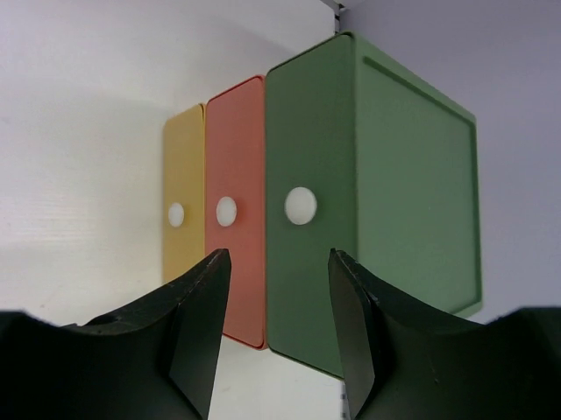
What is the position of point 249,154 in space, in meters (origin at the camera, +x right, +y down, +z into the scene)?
(-0.019, -0.037, 0.235)

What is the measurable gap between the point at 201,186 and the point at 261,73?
21.7 cm

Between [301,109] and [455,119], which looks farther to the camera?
[455,119]

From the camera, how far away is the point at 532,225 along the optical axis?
40.3 cm

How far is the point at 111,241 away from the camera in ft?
0.973

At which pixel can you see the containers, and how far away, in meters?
(368, 175), 0.187 meters

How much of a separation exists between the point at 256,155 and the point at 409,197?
0.340 ft

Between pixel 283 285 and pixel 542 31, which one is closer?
pixel 283 285

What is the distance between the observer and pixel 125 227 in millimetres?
305

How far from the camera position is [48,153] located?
26.6cm

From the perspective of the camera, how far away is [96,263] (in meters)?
0.287

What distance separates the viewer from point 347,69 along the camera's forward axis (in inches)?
7.12

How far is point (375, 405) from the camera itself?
0.076 metres

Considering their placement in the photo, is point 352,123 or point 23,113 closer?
point 352,123

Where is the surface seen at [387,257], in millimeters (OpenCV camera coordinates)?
(64, 28, 199)

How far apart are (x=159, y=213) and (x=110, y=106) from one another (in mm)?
104

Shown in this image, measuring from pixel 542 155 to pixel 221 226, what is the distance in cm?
38.6

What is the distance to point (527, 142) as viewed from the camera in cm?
40.8
